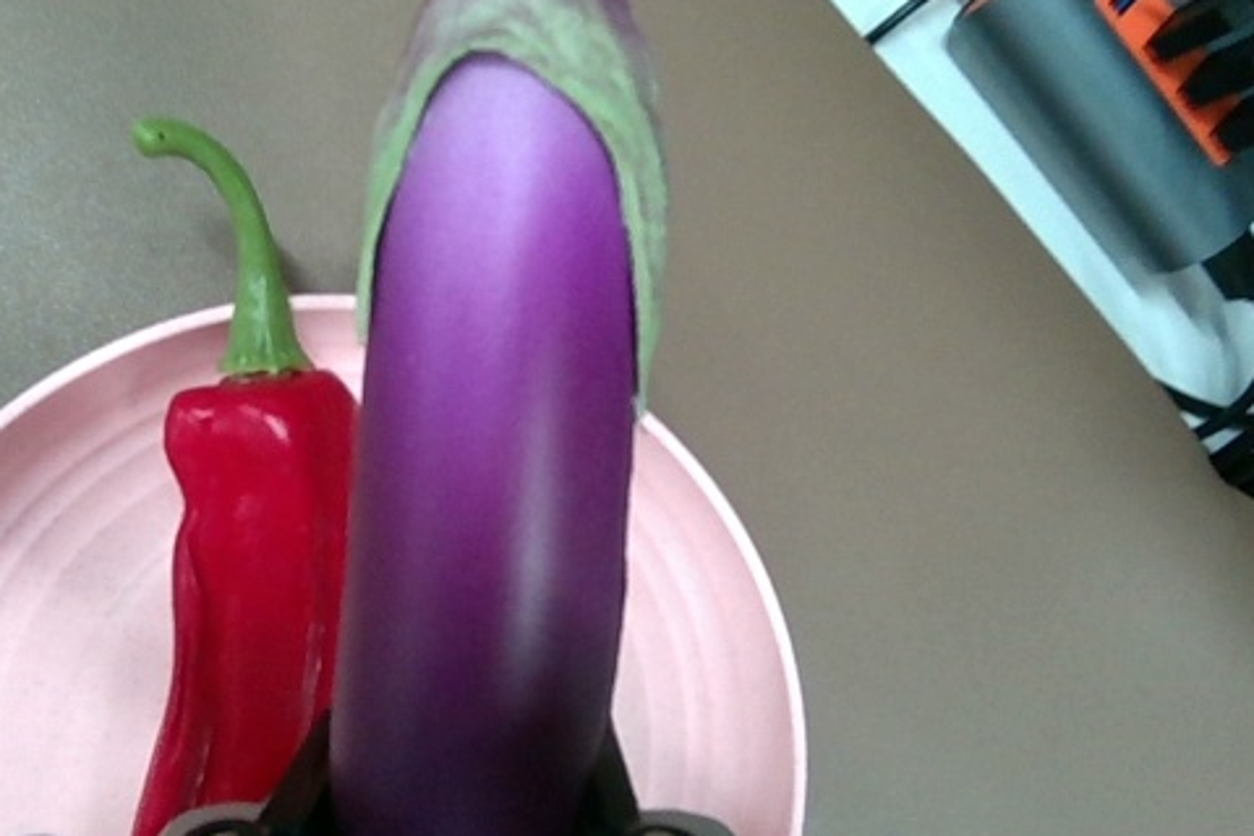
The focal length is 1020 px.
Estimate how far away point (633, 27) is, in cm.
12.0
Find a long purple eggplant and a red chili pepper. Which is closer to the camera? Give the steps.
Long purple eggplant: pixel (510, 280), depth ≈ 10.9 cm
Red chili pepper: pixel (254, 440), depth ≈ 18.3 cm
Depths: 10.9 < 18.3
Closer: long purple eggplant
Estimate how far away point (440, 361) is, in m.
0.111
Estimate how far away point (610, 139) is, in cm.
11.0
